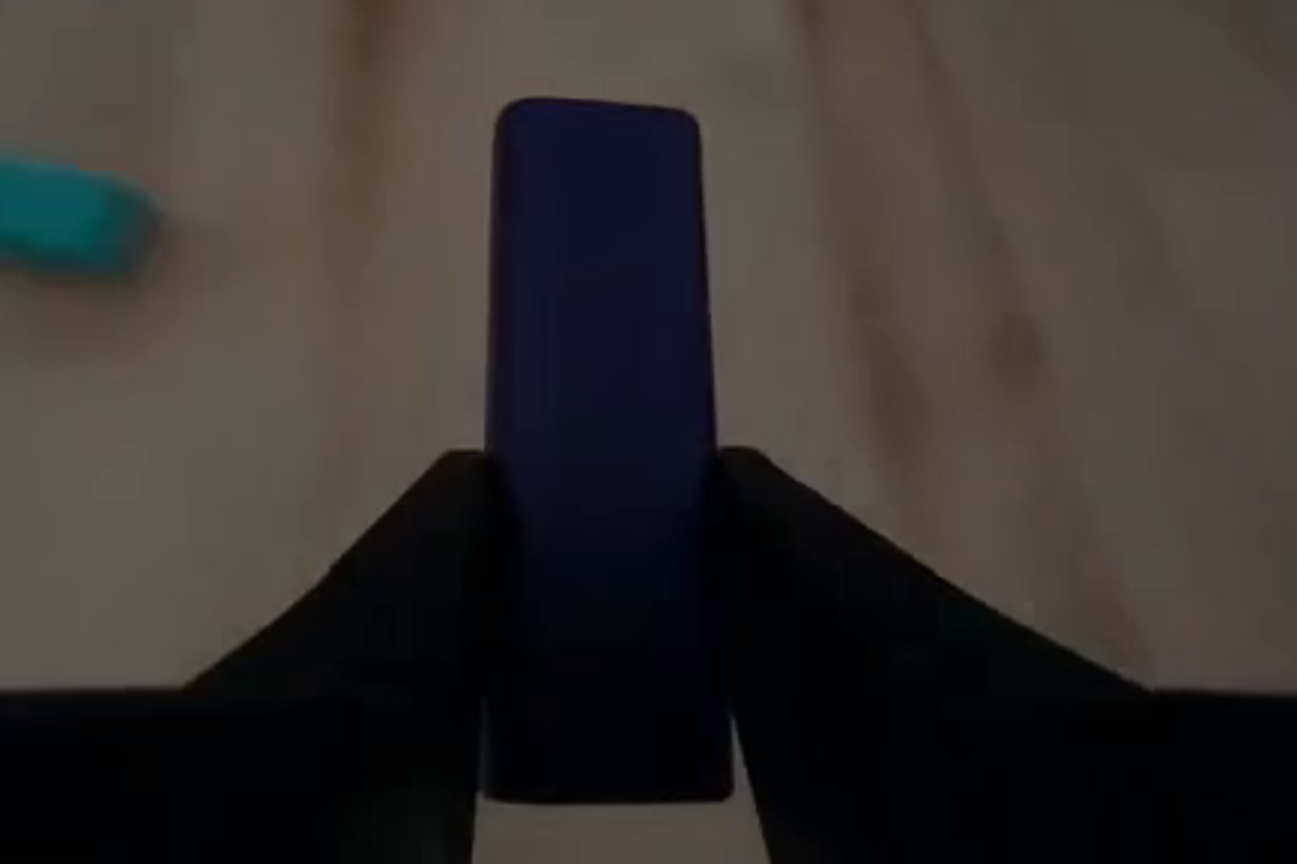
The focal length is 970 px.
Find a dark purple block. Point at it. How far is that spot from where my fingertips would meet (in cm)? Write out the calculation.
Where the fingertips would meet: at (603, 503), depth ~ 11.0 cm
Dark purple block: at (605, 698), depth ~ 8.6 cm
Forward = object depth - fingertip depth = 8.6 - 11.0 = -2.4 cm
Right of the fingertips ~ -0.2 cm
Down from the fingertips ~ 1.3 cm
Straight-line distance = sqrt(forward**2 + right**2 + down**2) = sqrt((-2.4)**2 + (-0.2)**2 + 1.3**2) = 2.7 cm
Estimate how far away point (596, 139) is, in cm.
10.8
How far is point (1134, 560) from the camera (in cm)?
21.7
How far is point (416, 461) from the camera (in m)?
0.227
